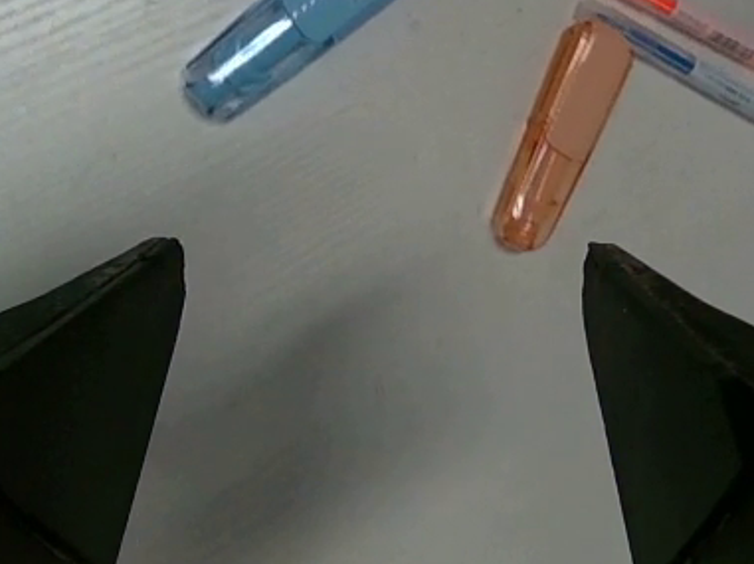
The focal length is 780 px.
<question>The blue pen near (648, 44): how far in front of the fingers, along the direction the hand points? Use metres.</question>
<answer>0.142 m</answer>
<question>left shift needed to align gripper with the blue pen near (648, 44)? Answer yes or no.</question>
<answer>No</answer>
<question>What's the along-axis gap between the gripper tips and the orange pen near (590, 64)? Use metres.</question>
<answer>0.123 m</answer>
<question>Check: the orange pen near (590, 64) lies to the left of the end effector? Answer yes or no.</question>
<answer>No</answer>
